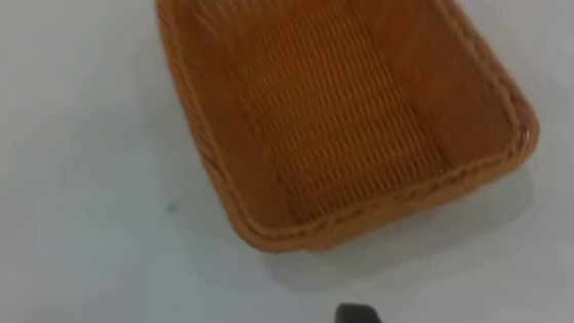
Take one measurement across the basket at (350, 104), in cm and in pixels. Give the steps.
Real size ≈ 20.3 cm
Edge pixels: (191, 128), (469, 21)
Size in the image = sqrt((469 - 191)^2 + (128 - 21)^2) = 298 px
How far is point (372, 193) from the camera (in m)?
0.47
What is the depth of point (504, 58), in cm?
50.1
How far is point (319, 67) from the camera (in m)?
0.53
